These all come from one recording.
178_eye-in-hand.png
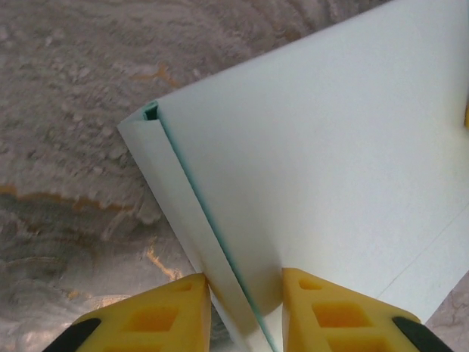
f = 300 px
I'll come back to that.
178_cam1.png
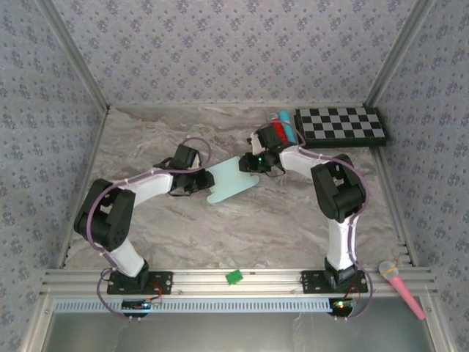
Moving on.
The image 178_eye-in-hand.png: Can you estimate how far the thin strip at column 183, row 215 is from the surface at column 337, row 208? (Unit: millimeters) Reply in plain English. About 53 millimeters, straight-line.
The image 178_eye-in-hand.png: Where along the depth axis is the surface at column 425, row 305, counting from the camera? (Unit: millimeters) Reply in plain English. Approximately 134 millimeters.
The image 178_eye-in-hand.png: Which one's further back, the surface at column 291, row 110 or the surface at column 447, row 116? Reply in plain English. The surface at column 447, row 116 is deeper.
